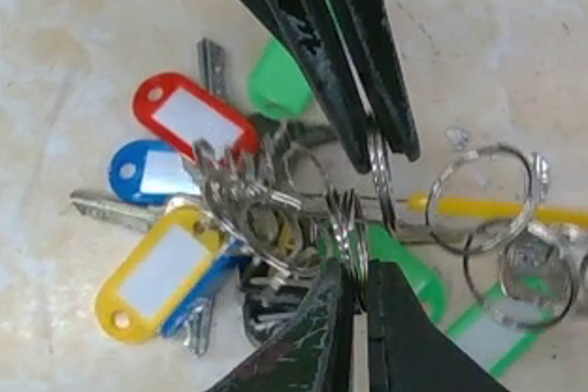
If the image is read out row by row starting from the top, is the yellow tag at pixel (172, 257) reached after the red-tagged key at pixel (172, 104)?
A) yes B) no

A

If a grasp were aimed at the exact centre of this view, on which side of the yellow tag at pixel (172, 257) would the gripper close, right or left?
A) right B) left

A

